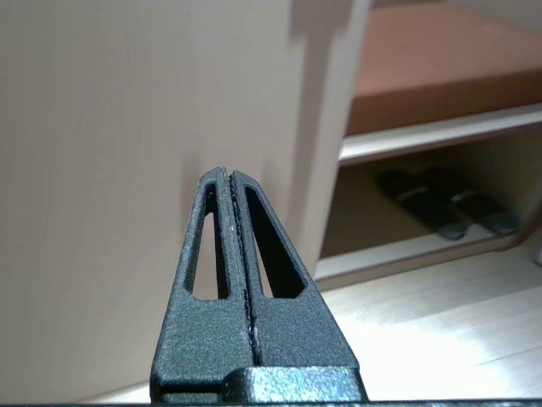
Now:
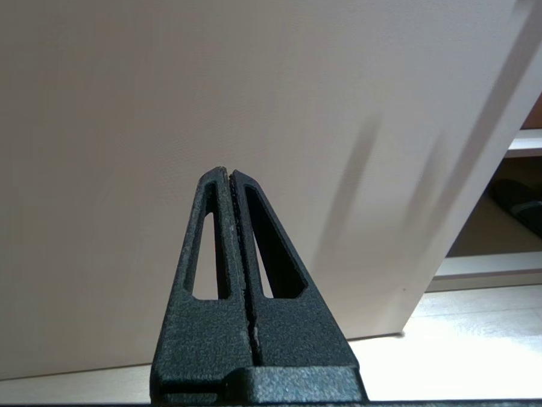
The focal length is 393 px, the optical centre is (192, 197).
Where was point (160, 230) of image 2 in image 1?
[9, 289]
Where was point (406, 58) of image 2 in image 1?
[202, 98]
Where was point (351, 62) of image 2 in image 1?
[147, 109]
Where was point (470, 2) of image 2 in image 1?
[245, 41]
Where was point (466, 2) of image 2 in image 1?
[242, 42]
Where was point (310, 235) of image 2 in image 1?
[171, 268]
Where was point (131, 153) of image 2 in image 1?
out of view
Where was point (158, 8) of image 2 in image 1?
out of view
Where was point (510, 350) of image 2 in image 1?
[400, 336]
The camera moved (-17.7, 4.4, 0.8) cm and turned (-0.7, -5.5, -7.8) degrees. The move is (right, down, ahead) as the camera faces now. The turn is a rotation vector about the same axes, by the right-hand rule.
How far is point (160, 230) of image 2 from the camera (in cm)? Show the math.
Same point in image 1: (9, 289)
Lens distortion: small
Without the rotation = (9, 289) rotated by (0.7, 5.5, 7.8) degrees = (44, 258)
Shift in x = 44 − 160 = -116 px
Pixels from centre = 44 − 192 = -148 px
Depth = (focal length × move right − pixels from centre × move ahead) / shift = (393 × (-17.7) − (-148) × 0.8) / (-116) = (-6956.1 − (-118.4)) / (-116) = -6837.7 / (-116) = 58.9 cm
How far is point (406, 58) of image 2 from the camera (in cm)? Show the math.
Same point in image 1: (202, 98)
Lens distortion: small
Without the rotation = (202, 98) rotated by (0.7, 5.5, 7.8) degrees = (254, 97)
Shift in x = 254 − 406 = -152 px
Pixels from centre = 254 − 192 = 62 px
Depth = (focal length × move right − pixels from centre × move ahead) / shift = (393 × (-17.7) − 62 × 0.8) / (-152) = (-6956.1 − 49.6) / (-152) = -7005.7 / (-152) = 46.1 cm
